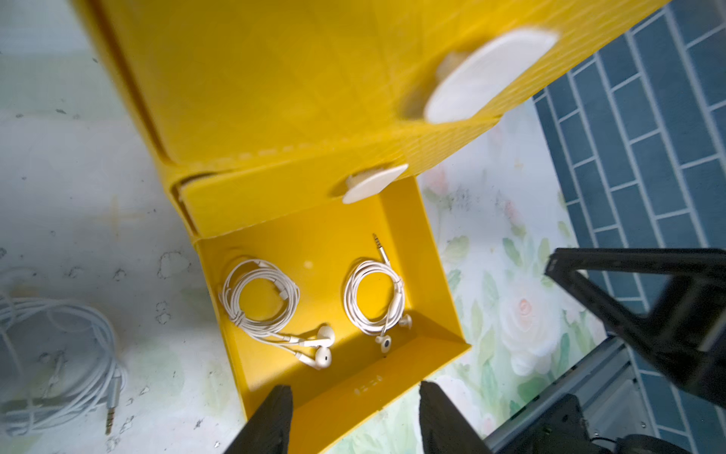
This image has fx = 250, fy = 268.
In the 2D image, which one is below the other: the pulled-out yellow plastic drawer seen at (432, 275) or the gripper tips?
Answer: the gripper tips
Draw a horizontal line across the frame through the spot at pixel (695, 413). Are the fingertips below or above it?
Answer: above
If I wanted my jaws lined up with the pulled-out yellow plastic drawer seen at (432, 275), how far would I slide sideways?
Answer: right by 74 mm
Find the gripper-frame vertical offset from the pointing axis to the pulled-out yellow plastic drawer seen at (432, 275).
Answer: down by 46 mm
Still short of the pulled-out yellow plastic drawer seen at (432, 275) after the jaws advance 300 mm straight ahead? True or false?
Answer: false
